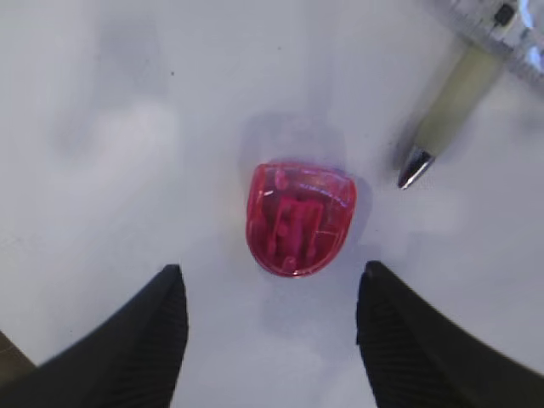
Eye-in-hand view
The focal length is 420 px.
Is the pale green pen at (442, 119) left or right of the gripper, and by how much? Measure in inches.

right: 2

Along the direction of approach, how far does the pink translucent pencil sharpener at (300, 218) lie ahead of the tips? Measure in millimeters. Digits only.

28

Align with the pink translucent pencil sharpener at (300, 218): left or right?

right

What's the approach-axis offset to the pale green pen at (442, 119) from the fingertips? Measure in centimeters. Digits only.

4

